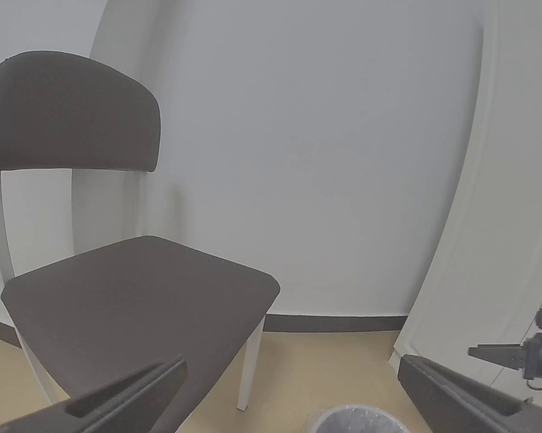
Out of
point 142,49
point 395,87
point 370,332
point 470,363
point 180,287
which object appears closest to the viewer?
point 180,287

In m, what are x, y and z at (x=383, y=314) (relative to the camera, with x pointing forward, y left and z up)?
(1.004, -0.540, -0.465)

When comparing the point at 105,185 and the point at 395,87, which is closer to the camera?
the point at 105,185

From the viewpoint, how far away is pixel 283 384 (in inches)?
26.16

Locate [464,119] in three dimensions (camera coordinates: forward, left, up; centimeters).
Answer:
(80.6, -82.3, 44.9)

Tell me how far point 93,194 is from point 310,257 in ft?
2.371

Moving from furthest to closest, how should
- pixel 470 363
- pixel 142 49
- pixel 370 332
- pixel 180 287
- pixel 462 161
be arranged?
pixel 370 332
pixel 462 161
pixel 142 49
pixel 470 363
pixel 180 287

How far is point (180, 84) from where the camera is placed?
0.675 metres

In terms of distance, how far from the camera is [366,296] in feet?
3.143

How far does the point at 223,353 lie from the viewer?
0.254 m

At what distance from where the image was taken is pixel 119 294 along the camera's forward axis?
31.1cm

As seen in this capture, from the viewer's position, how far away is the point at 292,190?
2.635ft

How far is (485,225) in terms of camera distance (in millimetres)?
532

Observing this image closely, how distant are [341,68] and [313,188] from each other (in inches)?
16.67

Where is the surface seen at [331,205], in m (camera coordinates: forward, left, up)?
(0.833, -0.214, 0.041)

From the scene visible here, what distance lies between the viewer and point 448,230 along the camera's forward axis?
2.184ft

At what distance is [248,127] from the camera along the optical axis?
735mm

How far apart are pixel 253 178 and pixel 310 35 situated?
20.31 inches

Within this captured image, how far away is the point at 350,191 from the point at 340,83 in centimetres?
37.6

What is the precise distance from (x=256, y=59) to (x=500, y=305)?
1002 mm

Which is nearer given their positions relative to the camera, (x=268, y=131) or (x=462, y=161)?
(x=268, y=131)

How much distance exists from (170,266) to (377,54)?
0.924 meters

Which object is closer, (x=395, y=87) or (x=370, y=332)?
(x=395, y=87)
